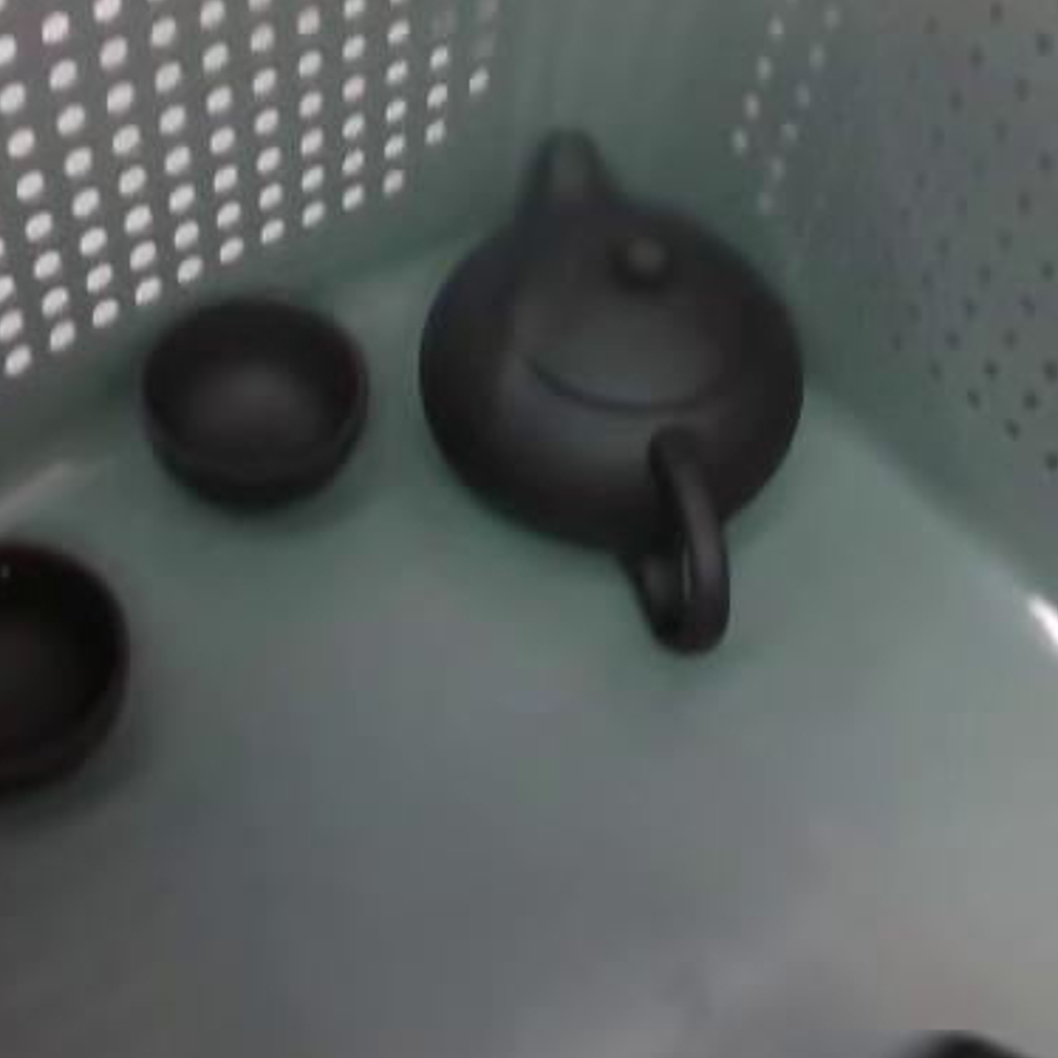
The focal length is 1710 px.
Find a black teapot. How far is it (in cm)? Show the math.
Position in the image: (612, 369)
Edges: (463, 263), (756, 491)
Size in the image = √((756 - 463)² + (491 - 263)²) = 371 px
Physical size ≈ 7.9 cm
Depth = focal length · physical size / size in the image = 1710 · 7.9 / 371 = 36.4 cm
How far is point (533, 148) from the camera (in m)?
0.399
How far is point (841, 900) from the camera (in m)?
0.331
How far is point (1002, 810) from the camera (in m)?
0.346
